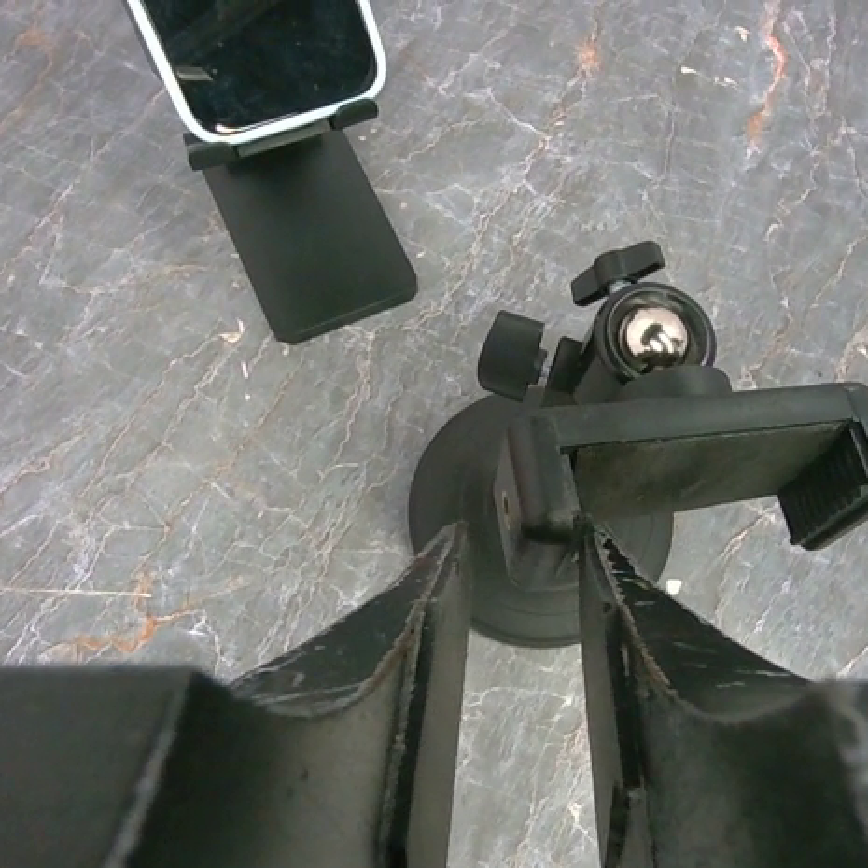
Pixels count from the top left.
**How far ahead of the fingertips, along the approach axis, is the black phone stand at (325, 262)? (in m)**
Something like 0.202 meters.

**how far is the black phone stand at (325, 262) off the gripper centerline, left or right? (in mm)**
Roughly 94 millimeters to the left for the black phone stand at (325, 262).

